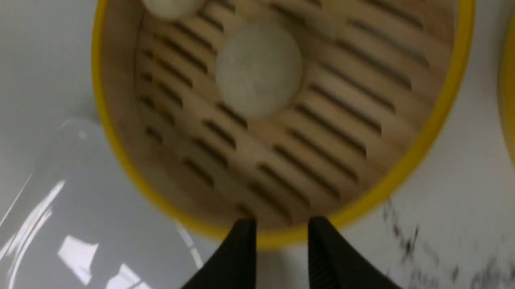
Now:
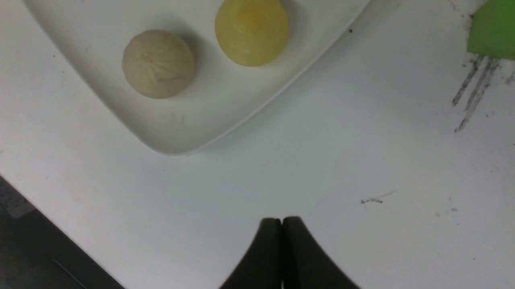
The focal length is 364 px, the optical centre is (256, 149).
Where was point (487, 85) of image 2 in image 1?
out of view
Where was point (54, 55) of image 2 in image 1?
out of view
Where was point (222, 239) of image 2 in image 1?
out of view
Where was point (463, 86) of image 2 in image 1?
out of view
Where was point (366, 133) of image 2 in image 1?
out of view
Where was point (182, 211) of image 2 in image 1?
out of view
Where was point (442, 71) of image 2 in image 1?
out of view
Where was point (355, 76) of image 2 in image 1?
out of view
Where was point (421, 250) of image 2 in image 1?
out of view
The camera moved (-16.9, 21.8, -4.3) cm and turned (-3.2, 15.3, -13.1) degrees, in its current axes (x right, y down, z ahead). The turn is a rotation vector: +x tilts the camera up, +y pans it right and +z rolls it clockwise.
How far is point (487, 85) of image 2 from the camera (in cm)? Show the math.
In image 1: out of view, so can't triangulate
Estimated depth: about 26.9 cm
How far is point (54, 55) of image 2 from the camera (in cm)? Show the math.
In image 1: out of view, so can't triangulate
Estimated depth: about 29.7 cm
